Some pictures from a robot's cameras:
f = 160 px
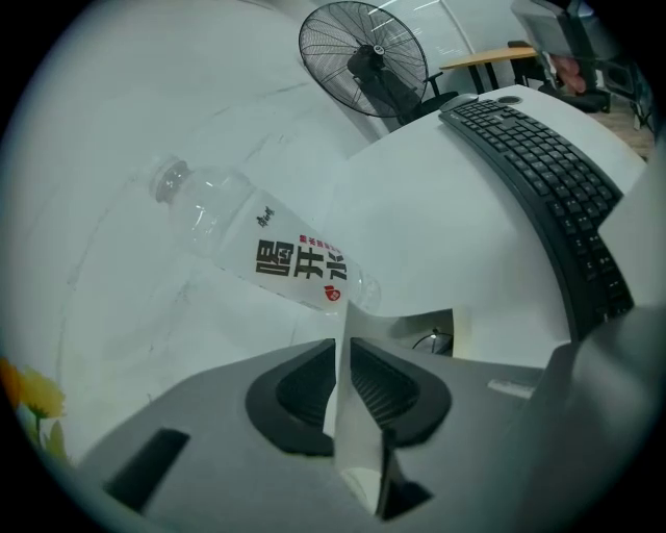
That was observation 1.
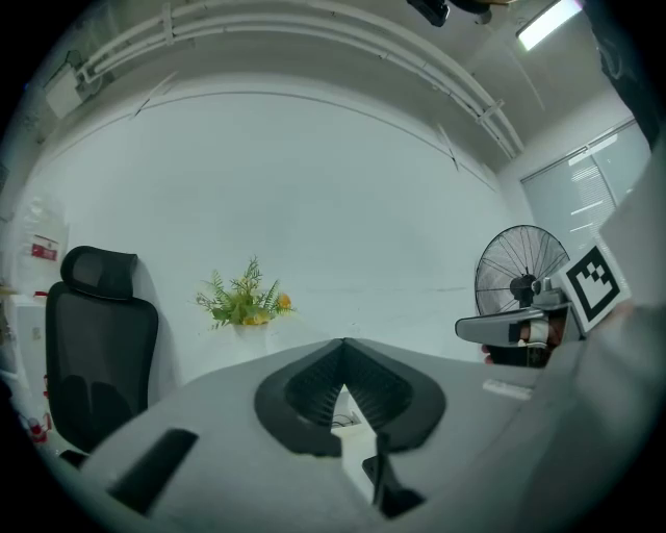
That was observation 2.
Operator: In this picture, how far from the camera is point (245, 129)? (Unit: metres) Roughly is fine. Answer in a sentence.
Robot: The depth of point (245, 129) is 0.50 m.
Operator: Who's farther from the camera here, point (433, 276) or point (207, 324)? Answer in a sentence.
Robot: Of point (433, 276) and point (207, 324), the one farther from the camera is point (433, 276).
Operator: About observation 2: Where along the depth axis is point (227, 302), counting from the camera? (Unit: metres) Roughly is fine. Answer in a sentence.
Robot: Along the camera's viewing axis, point (227, 302) is 0.25 m out.
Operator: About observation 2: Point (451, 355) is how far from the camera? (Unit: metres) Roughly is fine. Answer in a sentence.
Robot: From the lens, point (451, 355) is about 0.61 m away.
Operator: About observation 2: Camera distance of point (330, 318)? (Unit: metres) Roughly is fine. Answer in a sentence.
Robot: The range from the camera to point (330, 318) is 0.48 m.
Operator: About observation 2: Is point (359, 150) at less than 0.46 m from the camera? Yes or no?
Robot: No
